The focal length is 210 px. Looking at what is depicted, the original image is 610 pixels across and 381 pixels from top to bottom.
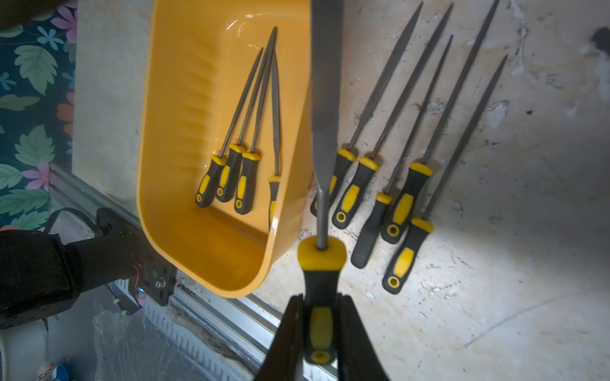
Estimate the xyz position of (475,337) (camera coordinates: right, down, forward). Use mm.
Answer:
(123, 105, 160)

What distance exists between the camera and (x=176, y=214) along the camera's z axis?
23.0cm

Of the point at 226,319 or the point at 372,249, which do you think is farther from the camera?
the point at 226,319

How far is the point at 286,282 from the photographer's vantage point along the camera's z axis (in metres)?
0.223

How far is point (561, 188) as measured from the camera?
135 millimetres

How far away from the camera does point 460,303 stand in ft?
0.532

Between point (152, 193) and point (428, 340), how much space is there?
27.7 centimetres

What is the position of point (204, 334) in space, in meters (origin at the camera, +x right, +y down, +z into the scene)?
(-0.135, 0.174, 0.270)

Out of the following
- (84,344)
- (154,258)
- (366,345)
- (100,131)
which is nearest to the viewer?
(366,345)

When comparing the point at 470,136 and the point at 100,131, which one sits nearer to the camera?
the point at 470,136

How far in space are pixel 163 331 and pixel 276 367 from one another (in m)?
0.361

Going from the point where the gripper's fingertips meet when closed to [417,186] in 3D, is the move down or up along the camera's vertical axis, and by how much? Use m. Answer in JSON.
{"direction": "up", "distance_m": 0.052}

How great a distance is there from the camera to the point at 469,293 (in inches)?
6.27

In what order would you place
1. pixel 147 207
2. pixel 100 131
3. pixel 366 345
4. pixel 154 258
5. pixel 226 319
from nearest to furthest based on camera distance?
pixel 366 345, pixel 147 207, pixel 226 319, pixel 154 258, pixel 100 131

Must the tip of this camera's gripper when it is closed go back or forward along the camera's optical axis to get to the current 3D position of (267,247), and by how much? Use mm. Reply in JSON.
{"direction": "forward", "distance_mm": 54}

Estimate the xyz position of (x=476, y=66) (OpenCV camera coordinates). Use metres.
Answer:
(0.114, -0.078, 0.148)

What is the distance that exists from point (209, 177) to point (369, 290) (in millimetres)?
194

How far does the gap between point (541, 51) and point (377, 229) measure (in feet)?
0.487

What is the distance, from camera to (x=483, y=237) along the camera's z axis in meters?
0.153

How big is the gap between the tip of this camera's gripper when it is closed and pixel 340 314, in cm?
1.9

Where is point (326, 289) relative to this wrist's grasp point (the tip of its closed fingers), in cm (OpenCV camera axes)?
(0.1, -1.4, -1.2)

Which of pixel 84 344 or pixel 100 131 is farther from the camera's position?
pixel 84 344

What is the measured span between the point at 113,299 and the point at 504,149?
55.6 centimetres

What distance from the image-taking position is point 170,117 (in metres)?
0.209

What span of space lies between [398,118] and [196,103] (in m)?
0.202

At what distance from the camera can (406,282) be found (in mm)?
176

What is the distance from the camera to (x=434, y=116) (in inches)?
6.30
